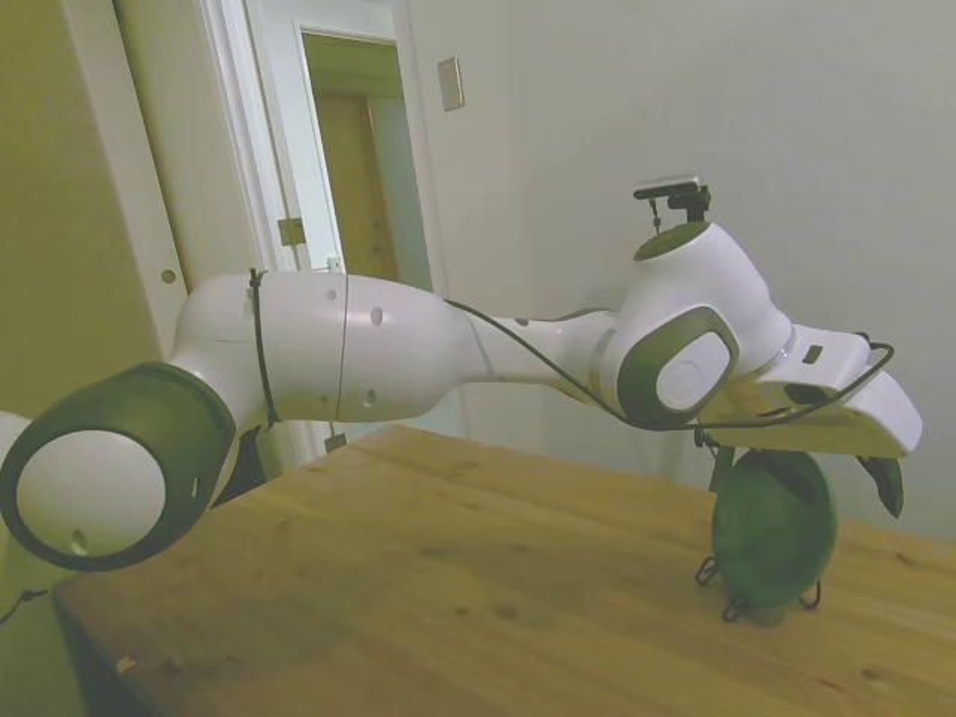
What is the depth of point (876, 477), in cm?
53.1
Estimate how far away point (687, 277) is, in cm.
47.1
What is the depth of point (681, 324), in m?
0.462
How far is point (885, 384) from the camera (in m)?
0.472
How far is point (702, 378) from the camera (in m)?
0.464
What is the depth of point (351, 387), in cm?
39.3
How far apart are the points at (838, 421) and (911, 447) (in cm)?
5.3
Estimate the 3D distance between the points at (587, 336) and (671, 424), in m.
0.110
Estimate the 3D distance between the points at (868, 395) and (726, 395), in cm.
10.7
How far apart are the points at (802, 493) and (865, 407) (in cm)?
19.5
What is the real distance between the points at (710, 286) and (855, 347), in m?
0.129
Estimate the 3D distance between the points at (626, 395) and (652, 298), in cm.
8.2
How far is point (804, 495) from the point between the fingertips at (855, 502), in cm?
4.6
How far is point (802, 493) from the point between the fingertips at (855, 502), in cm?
4.7
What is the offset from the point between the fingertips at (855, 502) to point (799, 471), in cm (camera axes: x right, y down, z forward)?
-4.2, -2.7, 2.6
